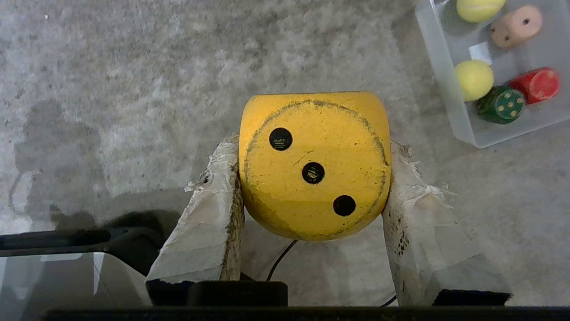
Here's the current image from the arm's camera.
**To keep the red die seen at <537, 84> in view, which half of the photo should you cover, the right or left?
(A) left (B) right**
A

**Is the green die seen at <501, 105> closer to the left or right edge of the photo?
(A) right (B) left**
A

